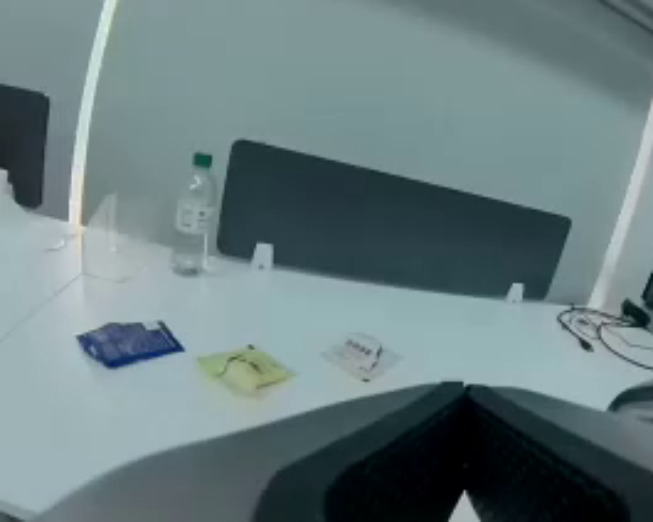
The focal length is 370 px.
When the spot at (x=198, y=188) and the spot at (x=506, y=136) are compared by camera distance, the farther is the spot at (x=506, y=136).
When the spot at (x=422, y=158) and the spot at (x=528, y=419) are compared by camera distance, the farther is the spot at (x=422, y=158).
When the spot at (x=444, y=153) and the spot at (x=163, y=345) are compared by camera distance, the farther is the spot at (x=444, y=153).
The spot at (x=163, y=345) and the spot at (x=506, y=136) sit about 99.7cm from each other.
In the real scene, the spot at (x=198, y=188) and the spot at (x=422, y=158) are separated by 61.8cm, point to point.
Taking depth into account, the spot at (x=516, y=124) and the spot at (x=528, y=419) are 111.6cm apart.
Along the camera's viewing axis, the spot at (x=516, y=124) is 96.0cm out.
